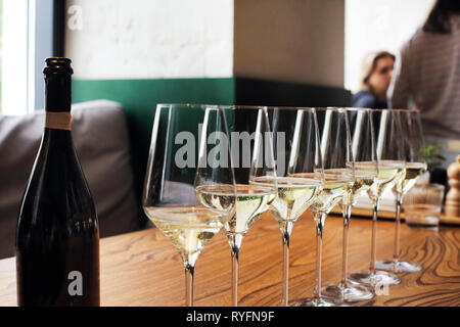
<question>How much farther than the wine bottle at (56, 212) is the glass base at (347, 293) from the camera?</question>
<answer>17.2 cm.</answer>
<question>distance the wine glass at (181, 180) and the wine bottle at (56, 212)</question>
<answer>15.2 cm.</answer>
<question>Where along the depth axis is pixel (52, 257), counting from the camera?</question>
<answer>89.3 cm.</answer>
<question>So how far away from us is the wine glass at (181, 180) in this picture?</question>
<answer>85.9 cm.</answer>
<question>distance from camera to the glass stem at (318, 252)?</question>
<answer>104.7 cm.</answer>
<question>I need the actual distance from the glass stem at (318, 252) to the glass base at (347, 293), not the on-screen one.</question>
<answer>8.1 cm.</answer>
